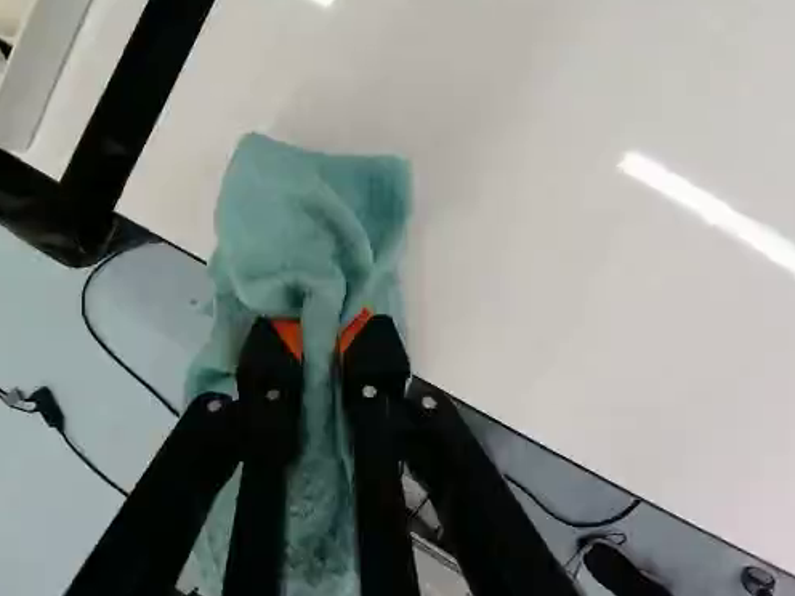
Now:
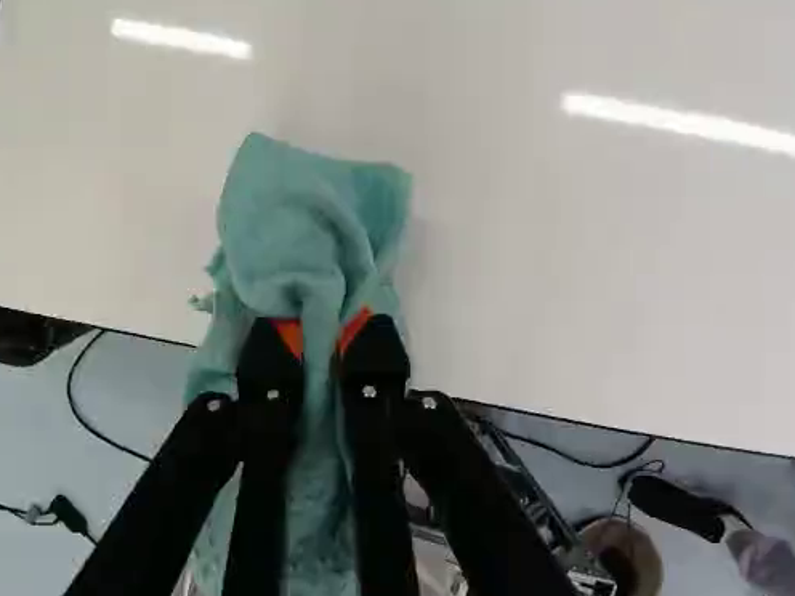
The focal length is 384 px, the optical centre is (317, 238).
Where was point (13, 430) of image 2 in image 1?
[16, 313]
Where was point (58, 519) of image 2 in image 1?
[37, 409]
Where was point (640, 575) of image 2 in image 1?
out of view
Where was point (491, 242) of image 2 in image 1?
[739, 351]
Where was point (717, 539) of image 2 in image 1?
out of view
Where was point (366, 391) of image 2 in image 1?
on the gripper
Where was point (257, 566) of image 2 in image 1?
on the gripper
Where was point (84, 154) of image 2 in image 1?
[321, 104]
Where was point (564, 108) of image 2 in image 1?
out of view
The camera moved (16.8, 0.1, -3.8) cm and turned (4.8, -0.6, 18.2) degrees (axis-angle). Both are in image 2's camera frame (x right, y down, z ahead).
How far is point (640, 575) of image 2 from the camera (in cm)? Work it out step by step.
Match in image 1: out of view, so can't triangulate
Depth ≈ 96.4 cm
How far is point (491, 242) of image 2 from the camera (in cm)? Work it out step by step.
Match in image 1: (739, 351)
Lens distortion: too large to triangulate
Depth ≈ 27.6 cm
